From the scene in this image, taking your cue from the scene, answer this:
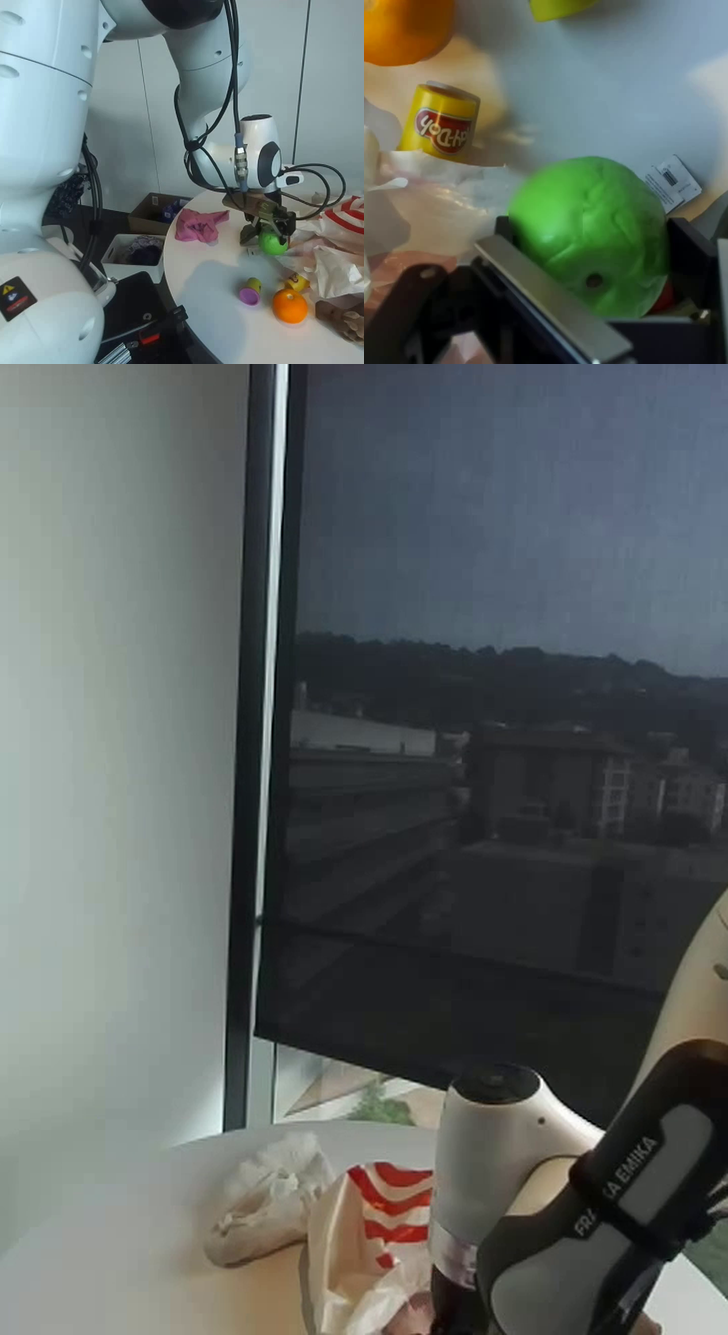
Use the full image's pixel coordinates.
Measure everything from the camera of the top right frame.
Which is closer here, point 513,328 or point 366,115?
point 513,328

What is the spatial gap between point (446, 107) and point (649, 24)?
13.2cm

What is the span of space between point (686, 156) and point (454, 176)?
0.517 ft

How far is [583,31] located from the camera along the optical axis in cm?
23.1

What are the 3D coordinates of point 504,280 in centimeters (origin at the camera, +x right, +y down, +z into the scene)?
(-1.2, 2.8, 10.3)

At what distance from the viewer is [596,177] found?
149 millimetres

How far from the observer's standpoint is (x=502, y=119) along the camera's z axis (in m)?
0.257

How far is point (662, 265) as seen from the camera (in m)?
0.149

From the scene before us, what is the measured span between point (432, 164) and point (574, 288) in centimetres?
11.1

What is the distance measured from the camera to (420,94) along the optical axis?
0.223m

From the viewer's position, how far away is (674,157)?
0.260 m

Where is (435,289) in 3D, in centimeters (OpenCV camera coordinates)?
(-3.0, 2.9, 9.9)

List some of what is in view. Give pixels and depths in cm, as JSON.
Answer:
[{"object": "yellow Play-Doh can", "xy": [438, 121], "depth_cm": 22.0}, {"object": "white barcode tag", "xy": [676, 182], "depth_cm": 26.8}]

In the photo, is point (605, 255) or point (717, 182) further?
point (717, 182)

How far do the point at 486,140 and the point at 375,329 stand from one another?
0.632ft

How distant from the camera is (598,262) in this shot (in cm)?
13.7

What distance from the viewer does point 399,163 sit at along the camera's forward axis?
0.204 meters

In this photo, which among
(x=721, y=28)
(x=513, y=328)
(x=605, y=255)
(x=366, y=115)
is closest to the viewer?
(x=513, y=328)
